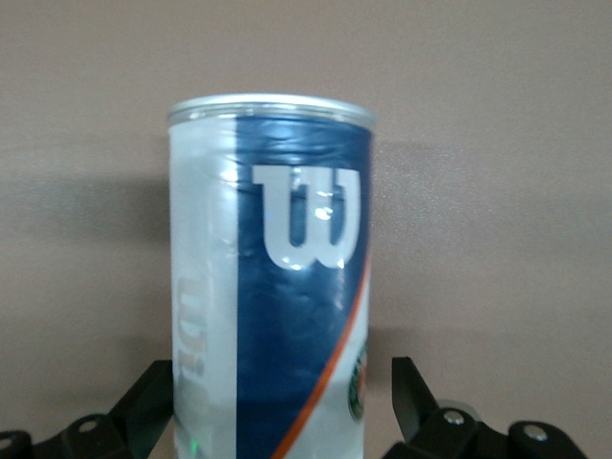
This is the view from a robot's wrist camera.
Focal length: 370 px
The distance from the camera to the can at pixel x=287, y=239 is 11 centimeters.
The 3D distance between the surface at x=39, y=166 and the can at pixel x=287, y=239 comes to 14 centimeters.
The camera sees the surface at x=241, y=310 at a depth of 11 centimeters.
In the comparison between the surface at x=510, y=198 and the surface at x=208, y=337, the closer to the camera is the surface at x=208, y=337.
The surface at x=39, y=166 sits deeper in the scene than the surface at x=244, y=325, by 6 centimeters.
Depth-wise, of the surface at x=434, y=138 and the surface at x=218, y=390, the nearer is the surface at x=218, y=390.
